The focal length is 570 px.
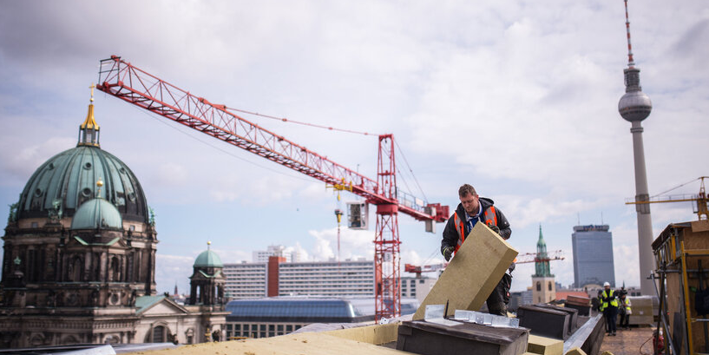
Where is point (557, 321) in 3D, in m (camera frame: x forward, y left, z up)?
(8.55, -3.06, -2.17)

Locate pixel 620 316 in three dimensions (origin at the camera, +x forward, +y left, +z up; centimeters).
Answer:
(1842, -865, -451)

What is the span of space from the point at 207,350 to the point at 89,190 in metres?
74.4

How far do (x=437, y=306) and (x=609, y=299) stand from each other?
11.4 meters

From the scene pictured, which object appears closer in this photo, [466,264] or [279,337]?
[279,337]

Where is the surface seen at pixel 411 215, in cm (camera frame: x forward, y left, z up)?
(7220, -730, -487)

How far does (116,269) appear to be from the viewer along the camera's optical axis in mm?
64657

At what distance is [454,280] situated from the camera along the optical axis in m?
5.66

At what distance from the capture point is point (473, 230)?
5553 mm

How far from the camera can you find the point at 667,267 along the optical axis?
882 centimetres

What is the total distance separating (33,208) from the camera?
69.1 m

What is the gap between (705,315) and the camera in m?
7.41

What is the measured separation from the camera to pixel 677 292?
331 inches

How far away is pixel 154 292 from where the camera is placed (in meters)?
76.4

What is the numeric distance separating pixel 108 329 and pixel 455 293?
210 ft

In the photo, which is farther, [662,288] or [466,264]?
[662,288]

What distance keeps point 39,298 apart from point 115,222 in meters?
11.6

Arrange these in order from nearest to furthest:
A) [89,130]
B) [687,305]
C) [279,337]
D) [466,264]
[279,337] → [466,264] → [687,305] → [89,130]

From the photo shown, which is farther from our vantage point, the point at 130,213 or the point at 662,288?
the point at 130,213

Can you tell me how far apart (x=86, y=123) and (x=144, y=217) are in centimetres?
1617

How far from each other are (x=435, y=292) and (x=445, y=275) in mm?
209

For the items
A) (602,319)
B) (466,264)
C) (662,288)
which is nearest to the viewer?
(466,264)

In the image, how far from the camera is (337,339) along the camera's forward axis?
458 centimetres
